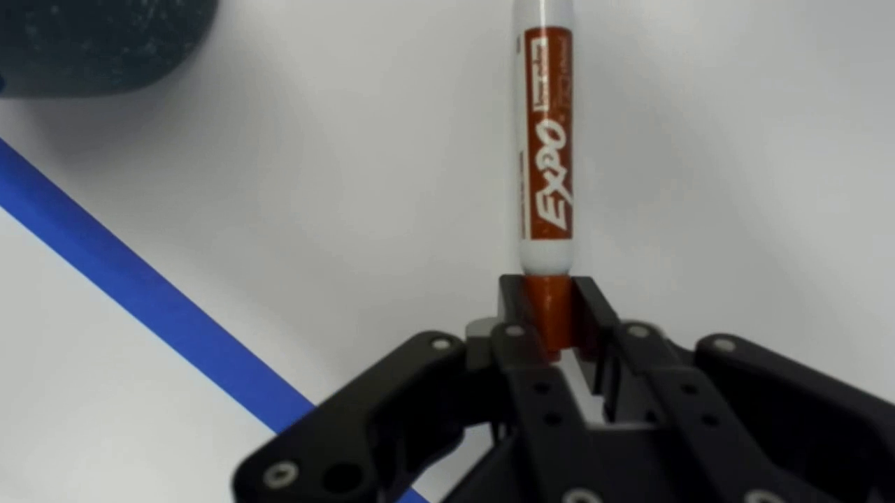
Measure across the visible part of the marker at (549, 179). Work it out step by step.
True size: about 1.5 cm
Edges: (521, 179), (571, 179)
Size in the image = 571 - 521 = 50 px
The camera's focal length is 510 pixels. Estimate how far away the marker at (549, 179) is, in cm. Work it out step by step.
Distance = focal length * true size / size in the image = 510 * 1.5 / 50 = 15.3 cm
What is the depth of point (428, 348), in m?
0.118
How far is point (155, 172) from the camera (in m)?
0.194
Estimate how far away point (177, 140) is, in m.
0.190
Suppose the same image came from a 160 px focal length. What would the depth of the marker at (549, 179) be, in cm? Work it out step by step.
Distance = focal length * true size / size in the image = 160 * 1.5 / 50 = 4.8 cm
